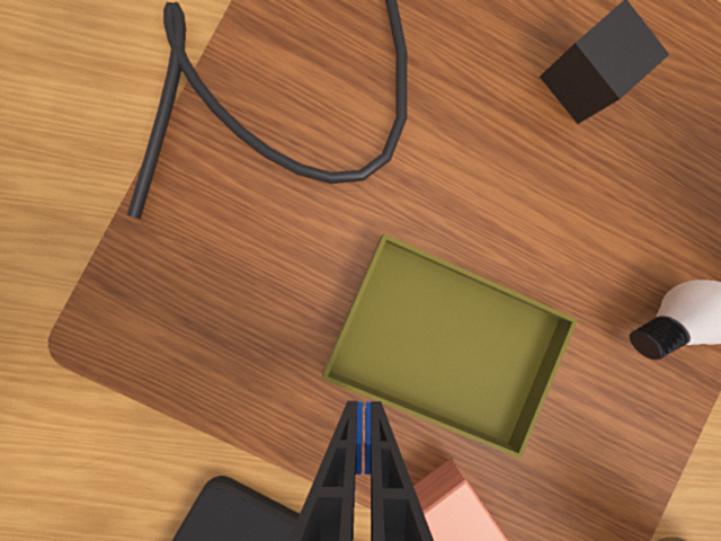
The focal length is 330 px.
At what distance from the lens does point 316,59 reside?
0.171m

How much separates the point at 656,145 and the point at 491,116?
0.316 ft

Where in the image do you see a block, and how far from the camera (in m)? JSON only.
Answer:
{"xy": [455, 507], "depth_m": 0.157}

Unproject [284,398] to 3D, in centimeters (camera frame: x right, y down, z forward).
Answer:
(-3.9, 6.6, 17.0)

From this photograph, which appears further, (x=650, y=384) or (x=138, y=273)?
(x=650, y=384)

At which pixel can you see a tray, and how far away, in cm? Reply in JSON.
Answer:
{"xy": [448, 347], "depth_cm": 17.4}

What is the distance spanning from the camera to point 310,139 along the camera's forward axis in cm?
17.1

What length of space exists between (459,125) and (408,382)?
0.454ft

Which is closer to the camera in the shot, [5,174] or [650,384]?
[5,174]

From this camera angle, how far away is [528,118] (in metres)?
0.180

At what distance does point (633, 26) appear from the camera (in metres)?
0.156

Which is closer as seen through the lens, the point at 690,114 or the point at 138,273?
the point at 138,273

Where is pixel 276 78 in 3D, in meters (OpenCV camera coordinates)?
(-0.043, -0.098, 0.169)

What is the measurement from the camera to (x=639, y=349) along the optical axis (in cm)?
17.3

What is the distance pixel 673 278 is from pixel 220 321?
0.249 meters

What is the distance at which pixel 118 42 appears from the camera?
0.166 meters

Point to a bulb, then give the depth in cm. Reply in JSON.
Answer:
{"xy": [682, 320], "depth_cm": 16.3}

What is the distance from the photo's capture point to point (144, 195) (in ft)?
0.527

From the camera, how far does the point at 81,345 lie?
0.162 metres

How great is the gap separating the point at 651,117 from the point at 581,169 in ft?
0.167
